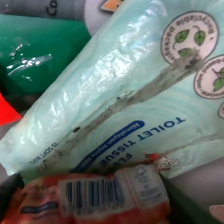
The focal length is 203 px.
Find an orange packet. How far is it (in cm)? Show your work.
Position in the image: (74, 205)
Endpoints: (13, 194), (166, 194)
Span in the image = 166 − 13 = 153 px
Physical span ≈ 5.6 cm
Depth = focal length × physical span / span in the image = 203 × 5.6 / 153 = 7.4 cm
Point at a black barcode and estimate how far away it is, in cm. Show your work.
Position in the image: (88, 193)
Endpoints: (67, 198), (123, 193)
Span in the image = √((123 − 67)² + (198 − 193)²) = 56 px
Physical span ≈ 2.0 cm
Depth = focal length × physical span / span in the image = 203 × 2.0 / 56 = 7.2 cm
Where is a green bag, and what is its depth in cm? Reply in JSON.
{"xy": [25, 50], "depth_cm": 7.9}
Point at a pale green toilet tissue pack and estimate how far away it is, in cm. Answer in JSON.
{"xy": [137, 93], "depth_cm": 6.7}
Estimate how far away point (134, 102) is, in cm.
7.0
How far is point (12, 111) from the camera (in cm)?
9.3
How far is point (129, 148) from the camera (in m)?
0.09
